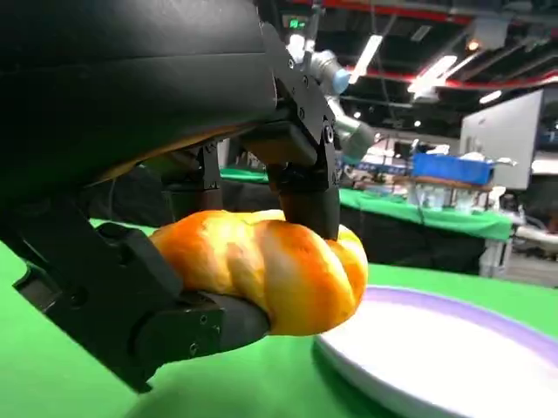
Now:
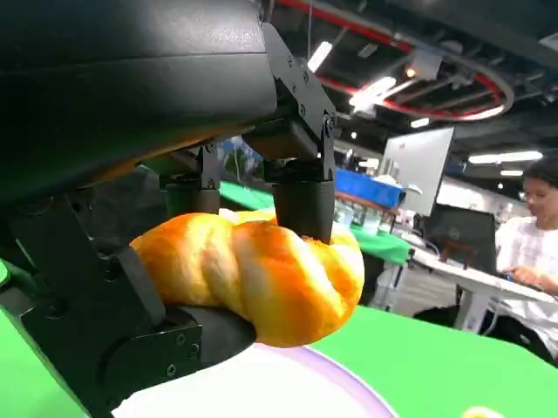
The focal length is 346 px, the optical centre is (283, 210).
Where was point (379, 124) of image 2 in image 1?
[444, 106]
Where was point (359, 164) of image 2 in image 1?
[427, 152]
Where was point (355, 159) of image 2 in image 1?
[423, 148]
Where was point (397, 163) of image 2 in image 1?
[478, 140]
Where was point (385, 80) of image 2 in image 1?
[445, 59]
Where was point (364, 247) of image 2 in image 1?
[460, 227]
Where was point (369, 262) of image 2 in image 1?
[465, 243]
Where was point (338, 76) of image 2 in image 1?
[392, 65]
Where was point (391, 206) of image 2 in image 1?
[482, 183]
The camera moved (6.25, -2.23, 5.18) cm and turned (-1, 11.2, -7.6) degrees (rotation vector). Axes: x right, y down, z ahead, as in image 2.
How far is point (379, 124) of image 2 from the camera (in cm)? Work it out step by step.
Same point in image 1: (444, 106)
Lens distortion: small
Without the rotation = (444, 106) rotated by (1, -11.2, 7.6) degrees = (380, 123)
Shift in x = 380 - 379 = 1 px, too small to triangulate
Estimated depth ≈ 605.3 cm
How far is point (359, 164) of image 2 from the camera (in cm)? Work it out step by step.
Same point in image 1: (427, 152)
Lens distortion: small
Without the rotation = (427, 152) rotated by (1, -11.2, 7.6) degrees = (359, 164)
Shift in x = 359 - 359 = 0 px, too small to triangulate
Estimated depth ≈ 613.4 cm
